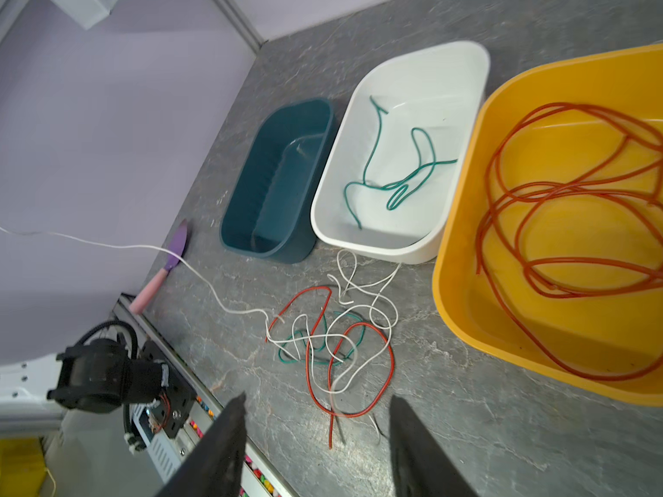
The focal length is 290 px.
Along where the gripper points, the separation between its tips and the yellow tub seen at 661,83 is 19.4 cm.
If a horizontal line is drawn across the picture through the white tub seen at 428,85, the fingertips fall below it.
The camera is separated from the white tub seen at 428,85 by 37.3 cm.
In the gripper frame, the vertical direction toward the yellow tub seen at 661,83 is up.
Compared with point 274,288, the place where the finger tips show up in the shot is lower.
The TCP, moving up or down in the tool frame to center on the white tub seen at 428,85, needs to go 9.6 cm up.
